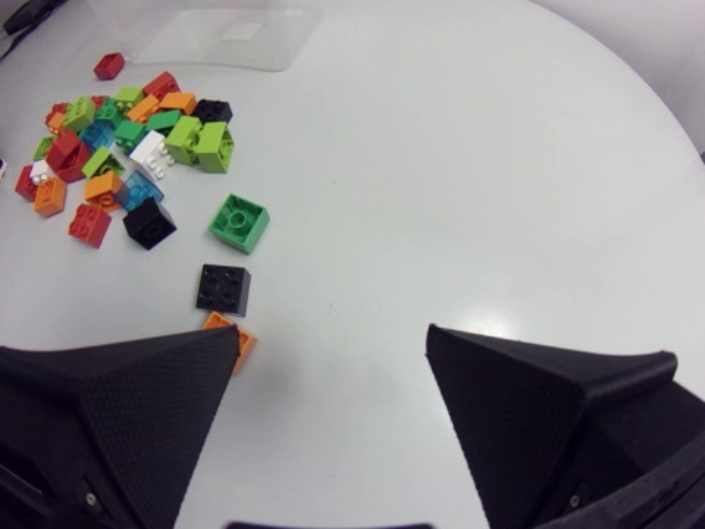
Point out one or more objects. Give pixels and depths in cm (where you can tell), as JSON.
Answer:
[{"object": "orange brick", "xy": [246, 346]}, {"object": "green brick", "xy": [240, 222], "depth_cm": 23.5}, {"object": "black brick", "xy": [222, 288], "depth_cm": 21.3}]

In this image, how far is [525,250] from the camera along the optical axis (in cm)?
25.0

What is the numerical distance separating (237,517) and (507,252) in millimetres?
291

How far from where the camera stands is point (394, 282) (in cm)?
23.8

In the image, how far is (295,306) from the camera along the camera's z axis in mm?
230

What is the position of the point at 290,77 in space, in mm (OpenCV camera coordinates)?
(-62, -189, 295)

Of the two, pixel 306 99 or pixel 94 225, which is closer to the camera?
pixel 94 225

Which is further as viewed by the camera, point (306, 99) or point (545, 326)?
point (306, 99)

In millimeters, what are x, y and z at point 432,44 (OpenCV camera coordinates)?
(98, -256, 324)

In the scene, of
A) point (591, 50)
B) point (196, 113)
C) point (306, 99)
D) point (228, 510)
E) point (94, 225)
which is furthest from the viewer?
point (591, 50)

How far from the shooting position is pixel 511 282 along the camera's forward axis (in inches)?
9.52

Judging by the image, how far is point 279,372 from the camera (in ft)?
0.707

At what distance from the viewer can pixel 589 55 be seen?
363 mm

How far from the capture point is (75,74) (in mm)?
306

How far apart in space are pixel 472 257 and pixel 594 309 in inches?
5.14

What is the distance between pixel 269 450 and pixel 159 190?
0.713 ft

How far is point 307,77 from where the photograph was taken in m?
0.296

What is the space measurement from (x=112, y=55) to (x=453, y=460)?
570mm
